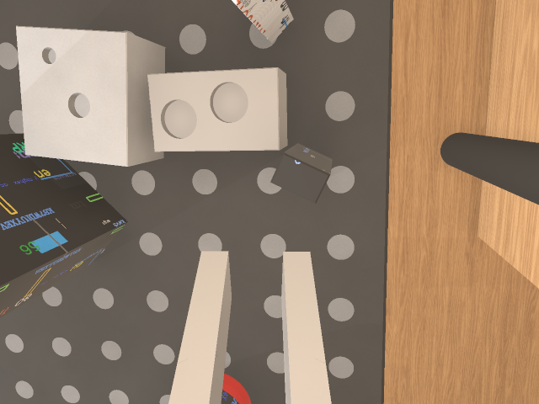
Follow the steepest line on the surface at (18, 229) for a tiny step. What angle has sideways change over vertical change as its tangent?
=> 0 deg.
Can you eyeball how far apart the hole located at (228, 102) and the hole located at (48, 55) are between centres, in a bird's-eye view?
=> 0.096m.
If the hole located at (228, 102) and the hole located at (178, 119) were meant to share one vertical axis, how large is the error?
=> 0.029m.
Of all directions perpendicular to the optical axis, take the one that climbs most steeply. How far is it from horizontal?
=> 16 deg.
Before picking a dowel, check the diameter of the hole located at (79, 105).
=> 0.013m.
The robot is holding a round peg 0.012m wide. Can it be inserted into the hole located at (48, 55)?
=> Nope.
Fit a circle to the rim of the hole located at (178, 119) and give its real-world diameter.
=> 0.021m.
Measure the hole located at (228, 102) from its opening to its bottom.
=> 0.005m.
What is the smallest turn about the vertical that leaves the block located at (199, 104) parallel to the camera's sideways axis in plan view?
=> 2 deg.
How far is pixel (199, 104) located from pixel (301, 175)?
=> 0.072m.
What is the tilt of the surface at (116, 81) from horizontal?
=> 0 deg.
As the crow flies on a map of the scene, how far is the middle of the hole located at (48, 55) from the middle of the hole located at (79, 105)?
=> 0.029m.
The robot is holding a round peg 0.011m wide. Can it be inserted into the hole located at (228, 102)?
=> Yep.
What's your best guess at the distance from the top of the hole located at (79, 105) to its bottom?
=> 0.005m.
